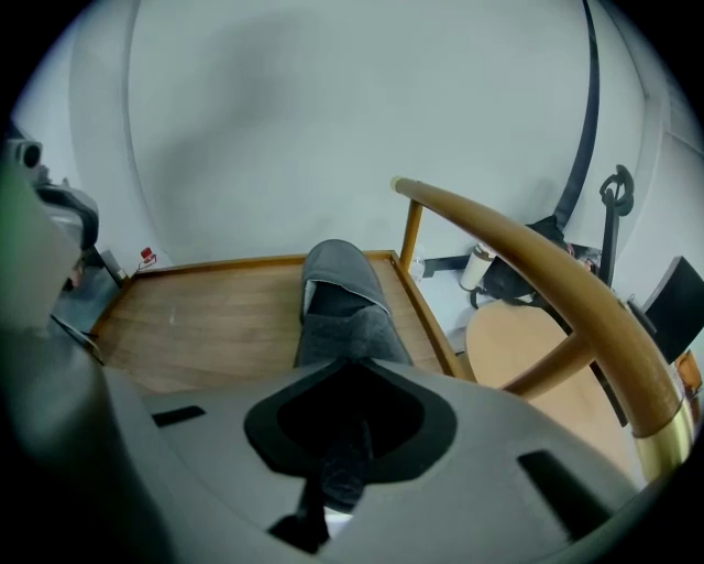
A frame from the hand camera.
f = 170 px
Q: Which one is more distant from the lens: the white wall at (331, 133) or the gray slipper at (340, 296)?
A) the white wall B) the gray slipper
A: A
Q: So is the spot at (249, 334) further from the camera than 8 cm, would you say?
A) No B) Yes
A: B
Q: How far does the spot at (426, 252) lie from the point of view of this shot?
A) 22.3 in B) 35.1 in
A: A
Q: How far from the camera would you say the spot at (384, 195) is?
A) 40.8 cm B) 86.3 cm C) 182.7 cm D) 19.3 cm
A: A
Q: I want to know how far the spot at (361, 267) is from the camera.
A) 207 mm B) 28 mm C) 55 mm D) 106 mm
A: A
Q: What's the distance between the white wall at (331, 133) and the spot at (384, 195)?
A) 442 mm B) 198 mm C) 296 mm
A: B
